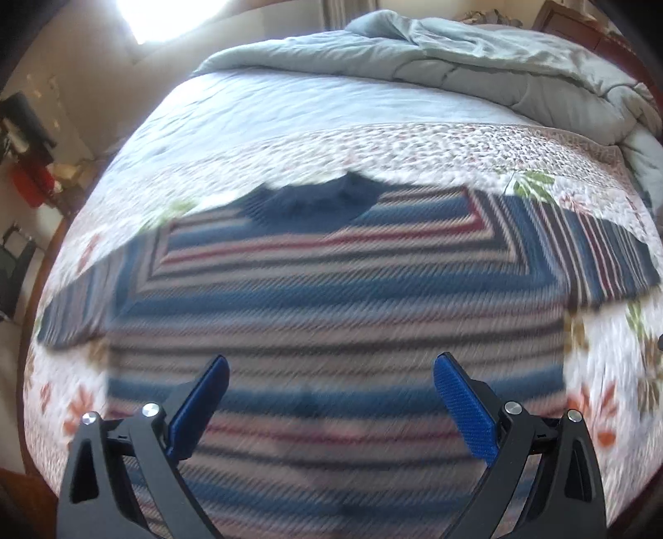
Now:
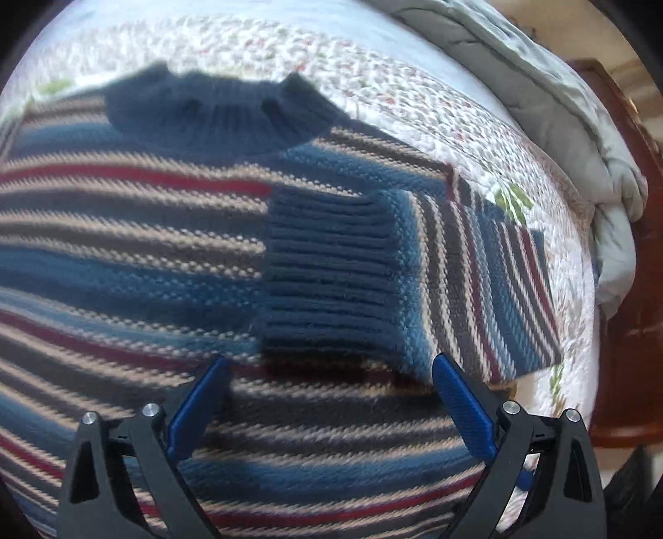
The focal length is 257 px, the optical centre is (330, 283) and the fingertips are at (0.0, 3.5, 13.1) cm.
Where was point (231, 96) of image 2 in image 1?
[317, 195]
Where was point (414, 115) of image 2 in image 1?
[433, 162]
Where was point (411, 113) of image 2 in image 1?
[431, 161]
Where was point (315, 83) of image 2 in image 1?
[363, 169]
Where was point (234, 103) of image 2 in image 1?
[322, 200]
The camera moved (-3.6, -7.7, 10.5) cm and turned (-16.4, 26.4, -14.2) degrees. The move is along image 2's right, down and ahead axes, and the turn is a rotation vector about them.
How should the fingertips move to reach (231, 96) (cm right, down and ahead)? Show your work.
In image 1: (317, 195)
Lens distortion: too large to triangulate
Estimated depth ≈ 14.2 cm
Right of the camera ≈ -7.4 cm
Down from the camera ≈ -13.8 cm
From the fingertips = (right, down, depth) − fingertips = (-7.4, -13.8, 14.2) − (0.0, 3.5, 13.1) = (-7.4, -17.3, 1.1) cm
Between the fingers? no
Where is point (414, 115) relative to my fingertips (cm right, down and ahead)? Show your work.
In image 1: (433, 162)
Lens distortion: too large to triangulate
Estimated depth ≈ 23.5 cm
Right of the camera ≈ 9.6 cm
Down from the camera ≈ -19.1 cm
From the fingertips = (right, down, depth) − fingertips = (9.6, -19.1, 23.5) − (0.0, 3.5, 13.1) = (9.6, -22.6, 10.4) cm
Between the fingers? no
